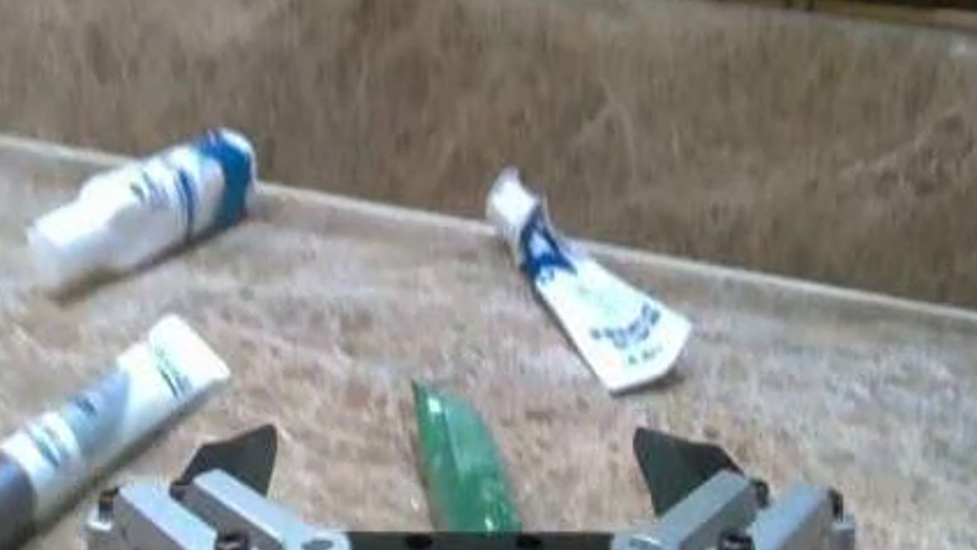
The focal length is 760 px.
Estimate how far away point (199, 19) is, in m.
0.498
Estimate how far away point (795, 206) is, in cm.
45.4
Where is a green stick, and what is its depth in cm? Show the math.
Pixel: (458, 458)
Edge pixels: (418, 467), (496, 449)
Span in the image = sqrt((496 - 418)^2 + (467 - 449)^2) = 80 px
True span: about 2.9 cm
Distance from the camera = focal length * true span / span in the image = 760 * 2.9 / 80 = 27.6 cm
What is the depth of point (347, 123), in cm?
49.4
